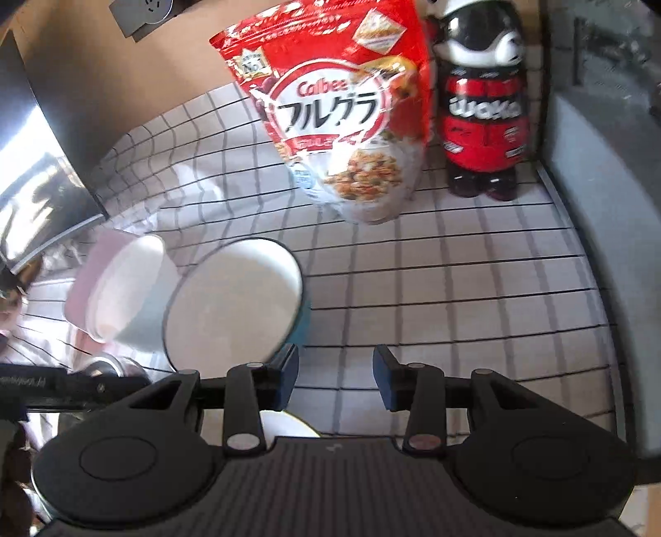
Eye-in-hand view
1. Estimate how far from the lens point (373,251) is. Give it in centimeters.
Estimated at 32.5 cm.
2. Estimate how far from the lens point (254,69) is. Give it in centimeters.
Estimated at 27.3 cm.
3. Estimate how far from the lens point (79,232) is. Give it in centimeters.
Estimated at 45.0 cm.
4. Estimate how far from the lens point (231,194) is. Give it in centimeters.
Estimated at 41.7 cm.
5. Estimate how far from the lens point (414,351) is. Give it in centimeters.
Estimated at 24.9 cm.
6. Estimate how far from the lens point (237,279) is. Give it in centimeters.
Estimated at 27.0 cm.
